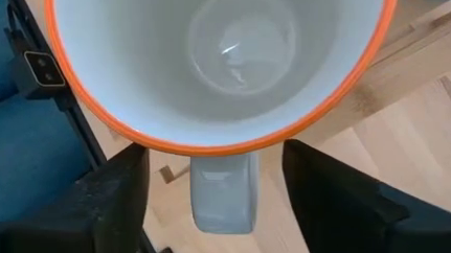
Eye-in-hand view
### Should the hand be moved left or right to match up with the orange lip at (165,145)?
Left

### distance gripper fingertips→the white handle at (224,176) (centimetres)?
Around 1.8 centimeters

